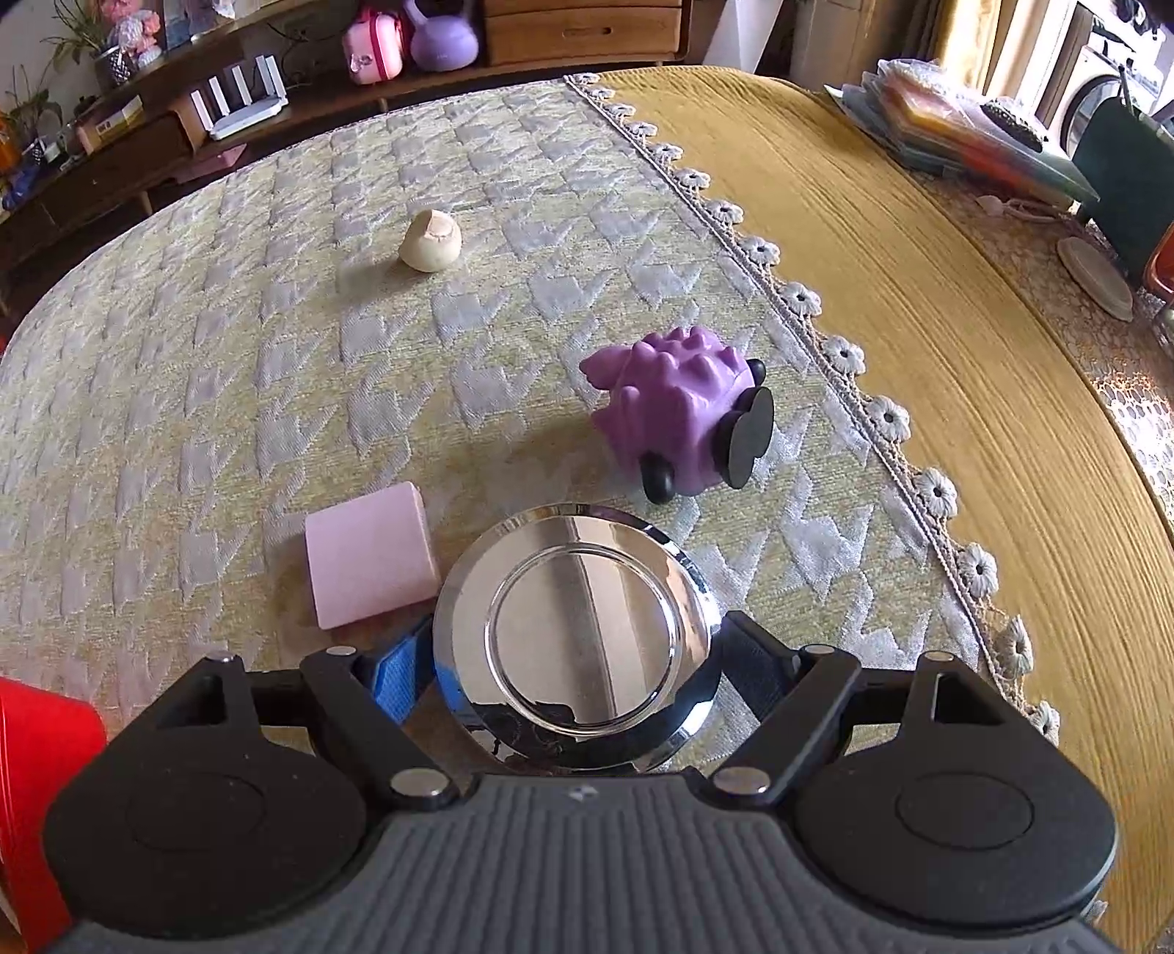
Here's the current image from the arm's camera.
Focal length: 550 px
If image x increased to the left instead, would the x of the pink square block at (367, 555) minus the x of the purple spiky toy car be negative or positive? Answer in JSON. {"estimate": "positive"}
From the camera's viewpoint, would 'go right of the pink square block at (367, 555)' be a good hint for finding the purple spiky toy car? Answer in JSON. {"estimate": "yes"}
